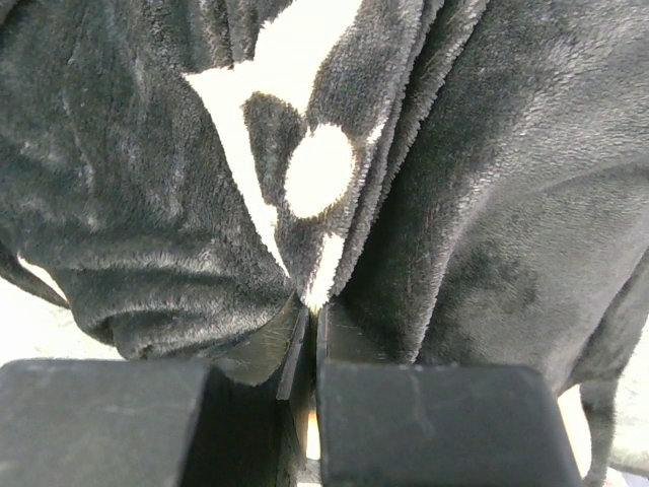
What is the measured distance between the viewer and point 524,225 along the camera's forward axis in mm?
140

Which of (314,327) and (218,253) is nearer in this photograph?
(314,327)

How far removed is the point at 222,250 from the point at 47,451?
13.4 cm

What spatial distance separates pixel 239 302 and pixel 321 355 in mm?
86

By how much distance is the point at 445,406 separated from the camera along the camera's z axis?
3.1 cm

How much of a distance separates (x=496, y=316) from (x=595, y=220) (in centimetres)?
4.8

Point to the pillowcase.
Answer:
[153, 183]

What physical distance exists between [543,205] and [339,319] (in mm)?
85

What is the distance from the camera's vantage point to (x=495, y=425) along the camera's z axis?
0.03 metres

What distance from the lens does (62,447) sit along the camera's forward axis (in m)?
0.03

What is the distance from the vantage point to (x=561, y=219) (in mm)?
137

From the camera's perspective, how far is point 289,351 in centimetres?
8.4

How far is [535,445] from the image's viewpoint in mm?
29

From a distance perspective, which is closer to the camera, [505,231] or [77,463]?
[77,463]

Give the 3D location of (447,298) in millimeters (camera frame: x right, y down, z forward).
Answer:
(44, 22, 151)

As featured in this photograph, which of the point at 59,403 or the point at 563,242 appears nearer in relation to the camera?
the point at 59,403

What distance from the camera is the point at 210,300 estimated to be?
16.3cm

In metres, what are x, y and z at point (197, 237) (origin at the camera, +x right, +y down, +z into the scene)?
(-0.056, -0.001, 0.164)
